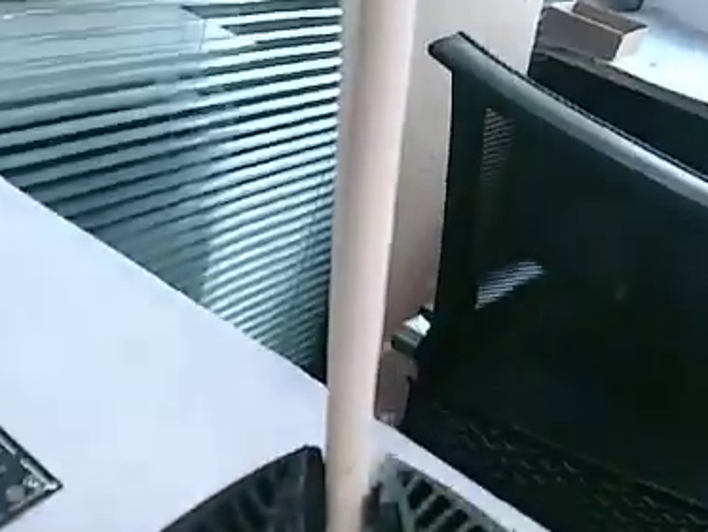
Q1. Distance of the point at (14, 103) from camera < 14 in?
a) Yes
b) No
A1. b

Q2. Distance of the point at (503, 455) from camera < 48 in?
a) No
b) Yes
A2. b

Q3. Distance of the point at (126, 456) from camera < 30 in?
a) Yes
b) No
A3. a

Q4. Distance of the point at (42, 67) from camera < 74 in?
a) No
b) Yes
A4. b

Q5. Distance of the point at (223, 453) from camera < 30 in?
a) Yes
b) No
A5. a

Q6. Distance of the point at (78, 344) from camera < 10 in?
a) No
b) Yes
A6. a

